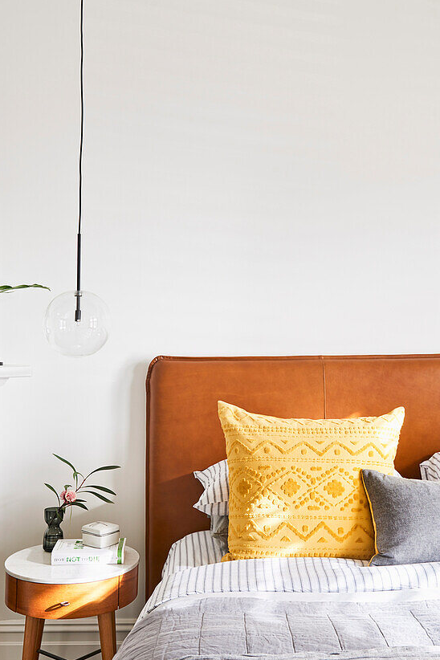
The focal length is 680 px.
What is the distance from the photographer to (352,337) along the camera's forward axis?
2.75 meters

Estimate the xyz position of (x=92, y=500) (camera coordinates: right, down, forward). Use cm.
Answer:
(-51, 68, 271)

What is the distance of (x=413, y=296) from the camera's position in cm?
277

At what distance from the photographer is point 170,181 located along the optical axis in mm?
2737

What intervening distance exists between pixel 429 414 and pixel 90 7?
2.09 m

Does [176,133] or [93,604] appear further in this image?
[176,133]

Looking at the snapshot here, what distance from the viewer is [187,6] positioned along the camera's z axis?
9.03 ft

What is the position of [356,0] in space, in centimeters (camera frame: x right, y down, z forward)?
(55, -133, 279)

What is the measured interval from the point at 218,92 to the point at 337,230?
2.39ft

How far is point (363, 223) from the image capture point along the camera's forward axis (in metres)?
2.77

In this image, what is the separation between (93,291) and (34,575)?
3.58 ft

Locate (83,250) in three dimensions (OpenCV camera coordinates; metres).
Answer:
(-0.54, -0.31, 2.71)

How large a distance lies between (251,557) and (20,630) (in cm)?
119

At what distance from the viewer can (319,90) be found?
9.10 ft

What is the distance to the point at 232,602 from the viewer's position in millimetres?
1717

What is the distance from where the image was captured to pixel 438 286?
277cm

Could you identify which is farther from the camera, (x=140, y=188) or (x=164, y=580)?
(x=140, y=188)

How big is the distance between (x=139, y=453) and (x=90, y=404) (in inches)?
10.9

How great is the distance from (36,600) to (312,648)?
108cm

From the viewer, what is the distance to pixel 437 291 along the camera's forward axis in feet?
9.09

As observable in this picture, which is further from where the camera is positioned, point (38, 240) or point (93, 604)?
point (38, 240)
